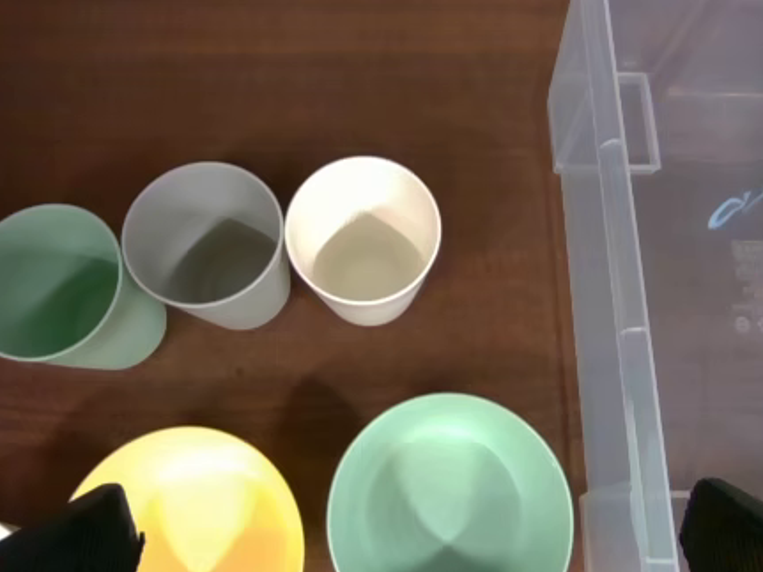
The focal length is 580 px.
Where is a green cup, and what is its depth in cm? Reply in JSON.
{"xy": [45, 284], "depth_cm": 31.4}
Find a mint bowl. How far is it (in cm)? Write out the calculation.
Location: (450, 509)
Opposite edges: (328, 510), (572, 510)
Size in the image = 572 - 328 = 244 px
Physical size: about 12.3 cm
Distance = focal length * physical size / size in the image = 580 * 12.3 / 244 = 29.2 cm
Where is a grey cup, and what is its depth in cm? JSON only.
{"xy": [208, 243], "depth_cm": 34.1}
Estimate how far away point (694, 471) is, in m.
0.331
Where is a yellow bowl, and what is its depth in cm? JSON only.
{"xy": [202, 519], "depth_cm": 31.8}
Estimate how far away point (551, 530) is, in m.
0.298
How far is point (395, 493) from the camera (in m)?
0.325
